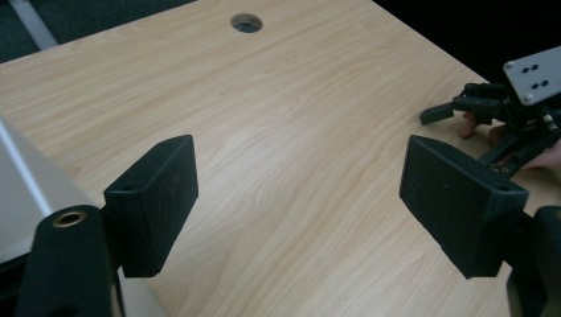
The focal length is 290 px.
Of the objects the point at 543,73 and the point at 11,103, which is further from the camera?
the point at 11,103

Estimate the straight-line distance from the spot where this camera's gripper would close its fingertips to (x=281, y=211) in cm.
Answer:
19.5

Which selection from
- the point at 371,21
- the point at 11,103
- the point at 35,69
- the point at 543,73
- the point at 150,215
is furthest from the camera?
the point at 371,21

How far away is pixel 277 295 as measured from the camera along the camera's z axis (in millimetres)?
257

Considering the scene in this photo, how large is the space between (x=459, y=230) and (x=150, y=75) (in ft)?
1.240

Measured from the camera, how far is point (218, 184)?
303 millimetres

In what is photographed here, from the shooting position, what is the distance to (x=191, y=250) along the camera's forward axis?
26.5 cm

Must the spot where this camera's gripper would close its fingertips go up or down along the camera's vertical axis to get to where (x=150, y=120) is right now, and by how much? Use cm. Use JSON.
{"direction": "up", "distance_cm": 4.6}

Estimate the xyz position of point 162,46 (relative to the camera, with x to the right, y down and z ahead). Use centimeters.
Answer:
(-16.3, -15.4, 39.2)

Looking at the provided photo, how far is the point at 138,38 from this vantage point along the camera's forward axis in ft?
1.291

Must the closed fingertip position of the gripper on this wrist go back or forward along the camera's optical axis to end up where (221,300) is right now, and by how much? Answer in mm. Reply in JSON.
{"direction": "forward", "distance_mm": 137}

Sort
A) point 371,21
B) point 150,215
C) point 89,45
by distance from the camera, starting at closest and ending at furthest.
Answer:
1. point 150,215
2. point 89,45
3. point 371,21

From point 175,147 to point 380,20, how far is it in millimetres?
535

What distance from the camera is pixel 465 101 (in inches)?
13.92

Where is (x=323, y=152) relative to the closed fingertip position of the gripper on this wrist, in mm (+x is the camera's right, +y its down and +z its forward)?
(41, -9, 234)

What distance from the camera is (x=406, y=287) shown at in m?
0.279

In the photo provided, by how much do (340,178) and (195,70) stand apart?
0.772 feet

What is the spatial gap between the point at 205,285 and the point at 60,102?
26.4 cm

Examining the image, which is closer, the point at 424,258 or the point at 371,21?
the point at 424,258

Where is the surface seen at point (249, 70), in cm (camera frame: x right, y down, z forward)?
(-4.3, -12.2, 39.6)

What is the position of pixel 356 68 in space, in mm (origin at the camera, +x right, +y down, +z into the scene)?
(115, -138, 436)

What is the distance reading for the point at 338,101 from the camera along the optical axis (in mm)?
394

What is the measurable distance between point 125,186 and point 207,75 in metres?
0.334

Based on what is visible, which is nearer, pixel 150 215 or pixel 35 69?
pixel 150 215

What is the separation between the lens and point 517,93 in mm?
282

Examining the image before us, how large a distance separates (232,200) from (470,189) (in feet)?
0.806

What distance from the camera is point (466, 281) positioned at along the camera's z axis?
291mm
